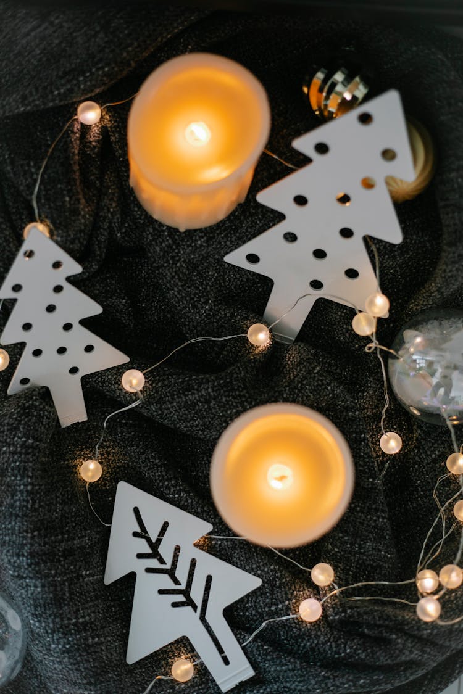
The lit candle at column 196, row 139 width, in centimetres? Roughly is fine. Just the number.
7
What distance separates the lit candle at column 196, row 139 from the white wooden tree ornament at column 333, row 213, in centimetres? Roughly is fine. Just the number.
8
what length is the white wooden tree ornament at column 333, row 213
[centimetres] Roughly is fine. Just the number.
14
